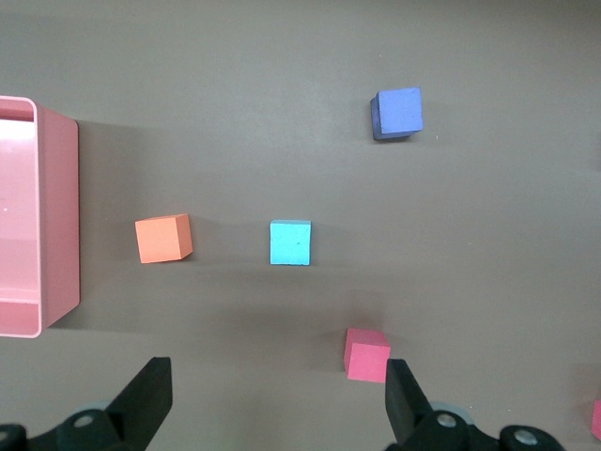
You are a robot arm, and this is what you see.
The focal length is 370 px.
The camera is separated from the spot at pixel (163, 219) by 20.7 in.
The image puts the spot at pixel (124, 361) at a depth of 24.4 in.
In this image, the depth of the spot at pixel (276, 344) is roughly 24.2 in.
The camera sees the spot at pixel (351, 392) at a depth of 24.6 in.
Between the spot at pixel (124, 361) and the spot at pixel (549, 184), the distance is 30.0 in.
